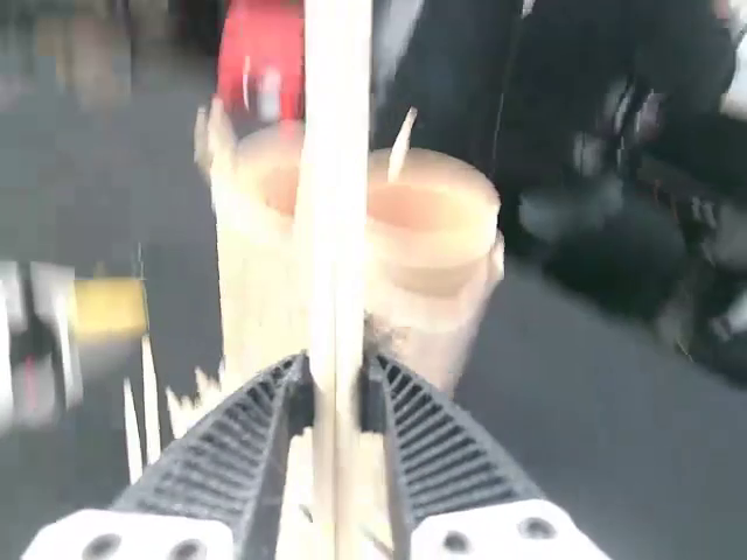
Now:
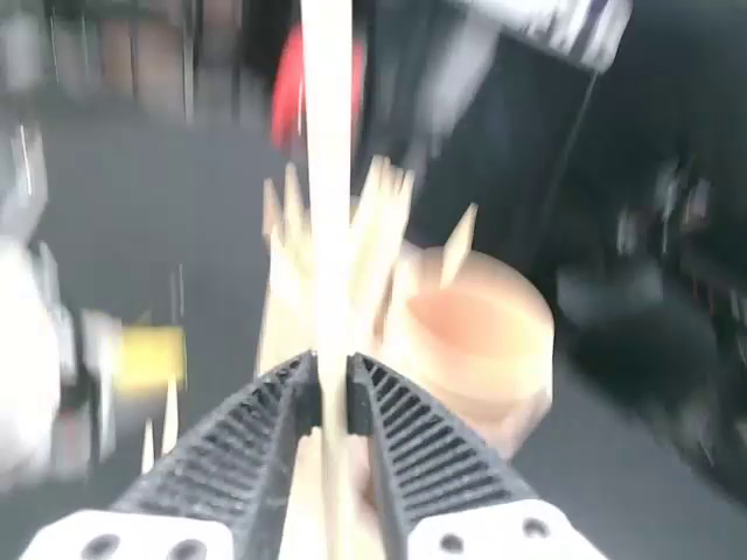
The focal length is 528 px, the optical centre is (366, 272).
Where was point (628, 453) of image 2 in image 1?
[598, 340]
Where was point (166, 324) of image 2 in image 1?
[122, 276]
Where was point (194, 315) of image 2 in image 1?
[150, 266]
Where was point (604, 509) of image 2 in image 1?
[578, 392]
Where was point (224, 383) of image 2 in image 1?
[188, 324]
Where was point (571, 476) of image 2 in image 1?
[543, 367]
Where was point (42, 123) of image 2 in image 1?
out of view
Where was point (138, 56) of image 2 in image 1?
[75, 51]
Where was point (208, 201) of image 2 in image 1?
[153, 160]
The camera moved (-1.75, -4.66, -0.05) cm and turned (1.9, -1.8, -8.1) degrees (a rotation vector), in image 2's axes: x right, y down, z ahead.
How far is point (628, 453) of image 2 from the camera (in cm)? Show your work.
Match in image 1: (598, 340)
Lens distortion: small
Without the rotation = (598, 340) rotated by (-1.9, 1.8, 8.1) degrees = (606, 393)
Disparity in y = 393 - 453 = -60 px
Pixels from centre = 393 - 272 = 121 px
Depth = (focal length * move down - pixels from centre * move ahead) / disparity = (528 * (-4.66) - 121 * (-0.05)) / (-60) = (-2460.48 - (-6.05)) / (-60) = -2454.43 / (-60) = 40.9 cm
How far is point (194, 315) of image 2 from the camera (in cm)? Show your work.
Match in image 1: (150, 266)
Lens distortion: small
Without the rotation = (150, 266) rotated by (-1.9, 1.8, 8.1) degrees = (171, 255)
Disparity in y = 255 - 315 = -60 px
Pixels from centre = 255 - 272 = -17 px
Depth = (focal length * move down - pixels from centre * move ahead) / disparity = (528 * (-4.66) - (-17) * (-0.05)) / (-60) = (-2460.48 - 0.85) / (-60) = -2461.33 / (-60) = 41.0 cm
